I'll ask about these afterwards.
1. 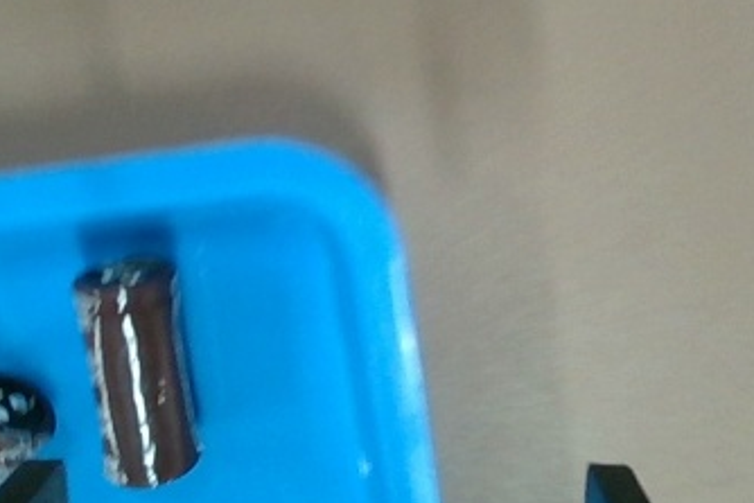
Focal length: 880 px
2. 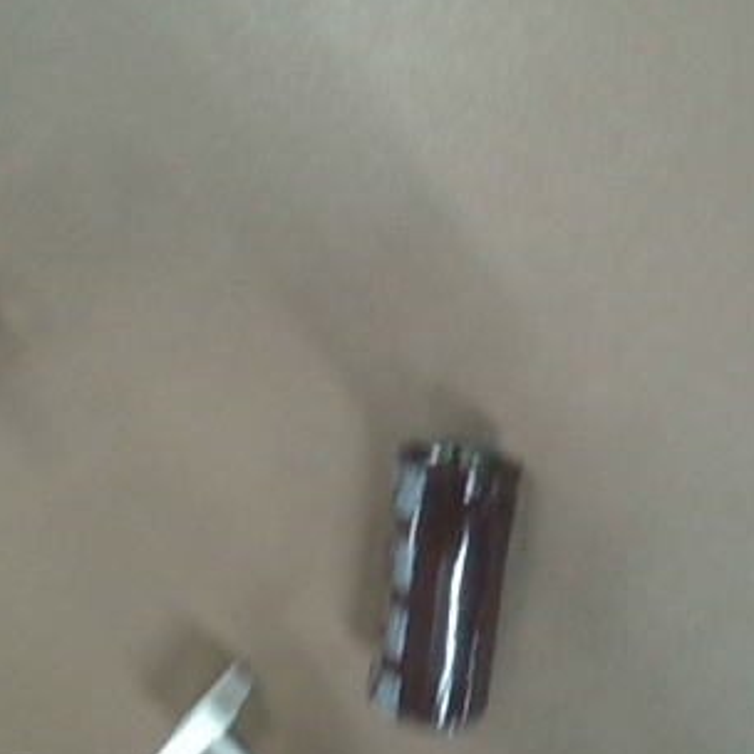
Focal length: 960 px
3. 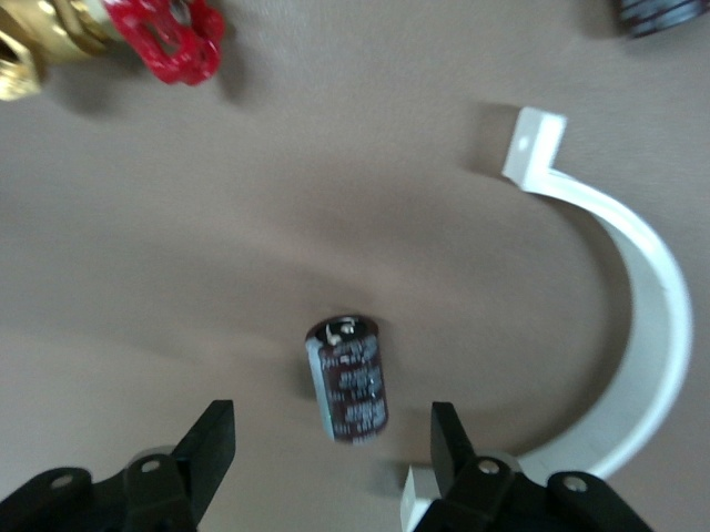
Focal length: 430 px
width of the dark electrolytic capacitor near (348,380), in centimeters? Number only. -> 2.9
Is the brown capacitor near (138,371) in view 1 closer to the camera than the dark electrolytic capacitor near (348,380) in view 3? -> No.
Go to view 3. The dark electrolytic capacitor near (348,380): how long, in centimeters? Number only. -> 5.4
